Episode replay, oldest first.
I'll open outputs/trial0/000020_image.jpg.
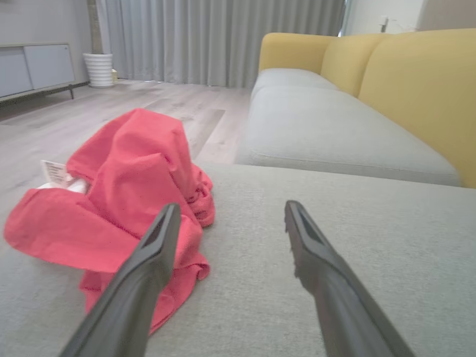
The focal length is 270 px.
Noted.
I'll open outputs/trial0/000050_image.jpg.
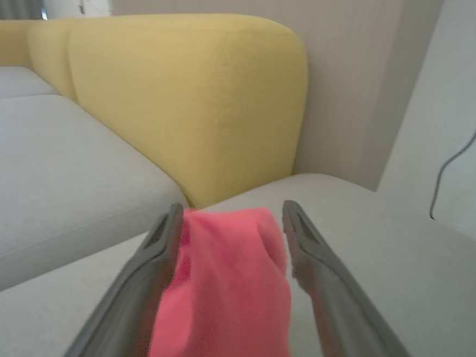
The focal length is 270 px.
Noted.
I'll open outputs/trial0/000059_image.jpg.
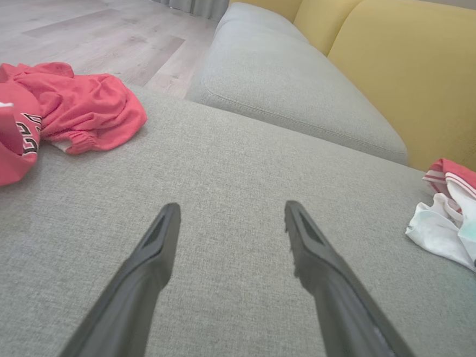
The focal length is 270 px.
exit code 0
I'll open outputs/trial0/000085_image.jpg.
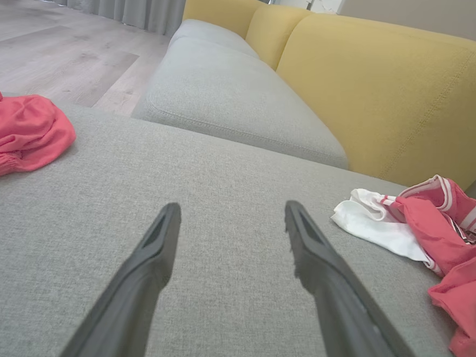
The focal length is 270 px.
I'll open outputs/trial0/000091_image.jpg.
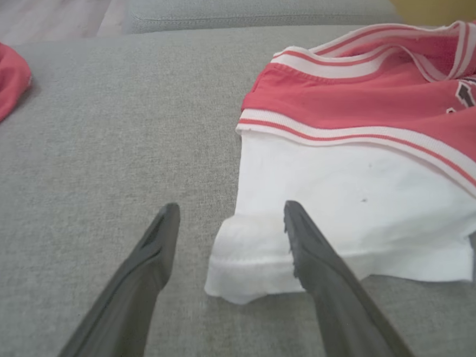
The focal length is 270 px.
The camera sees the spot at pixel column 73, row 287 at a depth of 0.12m.
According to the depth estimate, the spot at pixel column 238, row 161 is 0.16m from the camera.
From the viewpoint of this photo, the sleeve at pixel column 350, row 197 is 0.13m away.
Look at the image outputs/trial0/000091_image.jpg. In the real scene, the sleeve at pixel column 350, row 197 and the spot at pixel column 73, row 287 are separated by 0.14m, point to point.
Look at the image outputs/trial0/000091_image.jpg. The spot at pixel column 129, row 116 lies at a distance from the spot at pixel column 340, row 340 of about 0.18m.
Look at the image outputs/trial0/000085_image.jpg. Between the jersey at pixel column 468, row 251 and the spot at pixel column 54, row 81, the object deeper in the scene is the spot at pixel column 54, row 81.
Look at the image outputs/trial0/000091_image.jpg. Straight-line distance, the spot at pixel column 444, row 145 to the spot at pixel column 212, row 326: 0.15m.
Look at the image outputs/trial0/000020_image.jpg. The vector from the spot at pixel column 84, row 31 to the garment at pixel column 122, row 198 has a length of 3.73m.
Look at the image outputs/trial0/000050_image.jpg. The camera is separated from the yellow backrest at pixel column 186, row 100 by 0.56m.
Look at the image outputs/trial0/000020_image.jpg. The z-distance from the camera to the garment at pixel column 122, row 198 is 0.24m.
